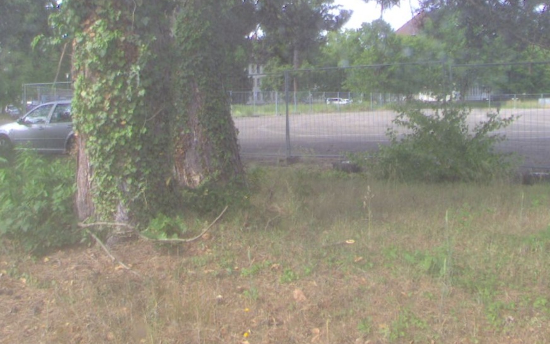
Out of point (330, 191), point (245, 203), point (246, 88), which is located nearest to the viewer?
point (245, 203)

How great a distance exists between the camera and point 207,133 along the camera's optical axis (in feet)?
22.7

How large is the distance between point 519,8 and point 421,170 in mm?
2974

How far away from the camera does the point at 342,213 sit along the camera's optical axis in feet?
20.9

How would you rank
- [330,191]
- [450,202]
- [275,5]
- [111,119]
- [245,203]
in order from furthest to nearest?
1. [275,5]
2. [330,191]
3. [450,202]
4. [245,203]
5. [111,119]

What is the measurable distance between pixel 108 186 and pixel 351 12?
1188 centimetres

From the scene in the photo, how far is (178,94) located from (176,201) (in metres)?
0.85

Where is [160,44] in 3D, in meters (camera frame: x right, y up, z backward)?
(-0.94, 1.00, -4.94)

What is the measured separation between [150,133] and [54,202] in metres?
0.91

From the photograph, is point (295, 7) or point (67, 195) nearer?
point (67, 195)

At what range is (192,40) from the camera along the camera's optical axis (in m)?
6.94

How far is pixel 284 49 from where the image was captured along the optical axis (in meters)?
14.7

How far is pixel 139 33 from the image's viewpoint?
4.69 meters

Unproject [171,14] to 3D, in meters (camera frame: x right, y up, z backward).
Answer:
(-0.93, 1.35, -5.38)

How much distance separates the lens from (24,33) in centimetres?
1145

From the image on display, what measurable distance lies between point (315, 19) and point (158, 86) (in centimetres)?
1027

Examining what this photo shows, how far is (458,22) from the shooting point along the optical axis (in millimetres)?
13778

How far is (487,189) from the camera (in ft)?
27.9

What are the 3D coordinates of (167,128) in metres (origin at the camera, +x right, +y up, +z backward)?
(-0.87, 0.34, -4.95)

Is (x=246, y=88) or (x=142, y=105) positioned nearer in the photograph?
(x=142, y=105)

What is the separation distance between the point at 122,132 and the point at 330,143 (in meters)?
15.5

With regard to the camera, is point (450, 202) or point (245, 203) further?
point (450, 202)

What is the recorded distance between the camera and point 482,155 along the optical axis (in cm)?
992
